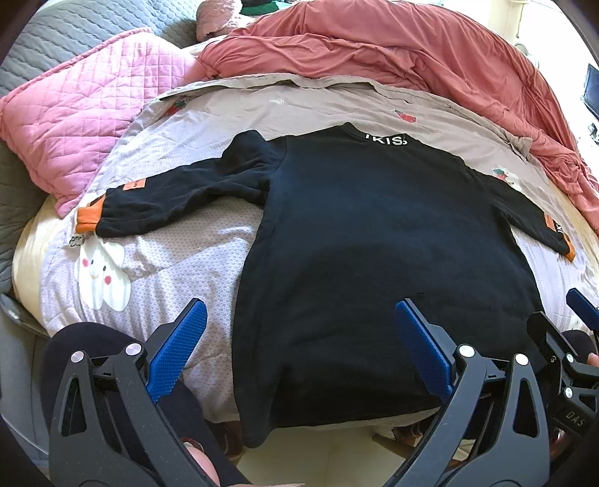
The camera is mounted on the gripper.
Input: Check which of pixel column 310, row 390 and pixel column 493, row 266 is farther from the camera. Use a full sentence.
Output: In this photo, of pixel column 310, row 390 and pixel column 493, row 266, the more distant one is pixel column 493, row 266.
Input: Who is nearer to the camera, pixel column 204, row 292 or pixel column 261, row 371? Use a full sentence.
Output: Between pixel column 261, row 371 and pixel column 204, row 292, the nearer to the camera turns out to be pixel column 261, row 371.
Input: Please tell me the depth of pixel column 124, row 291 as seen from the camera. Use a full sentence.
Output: Measured from the camera, pixel column 124, row 291 is 20.5 cm away.
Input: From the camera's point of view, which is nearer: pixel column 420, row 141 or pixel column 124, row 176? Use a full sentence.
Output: Between pixel column 420, row 141 and pixel column 124, row 176, the one more in the foreground is pixel column 124, row 176.
